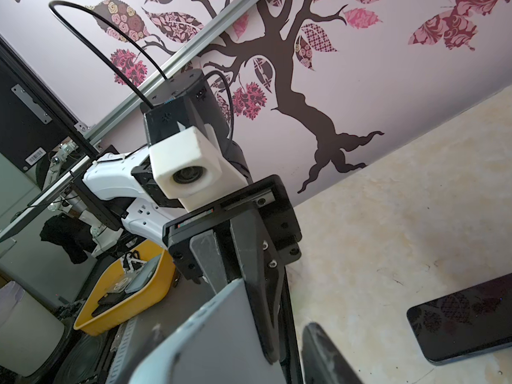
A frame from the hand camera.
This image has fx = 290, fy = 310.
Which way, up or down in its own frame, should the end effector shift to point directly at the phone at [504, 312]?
Down.
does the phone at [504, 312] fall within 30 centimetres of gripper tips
No.
